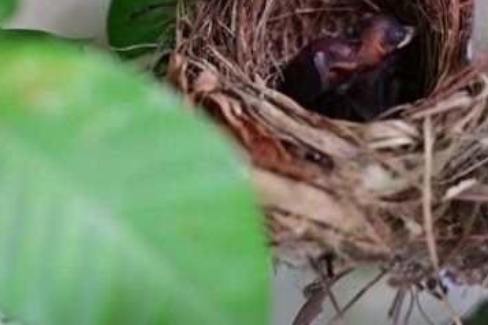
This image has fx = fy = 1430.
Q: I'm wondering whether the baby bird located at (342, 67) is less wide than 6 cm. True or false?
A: True
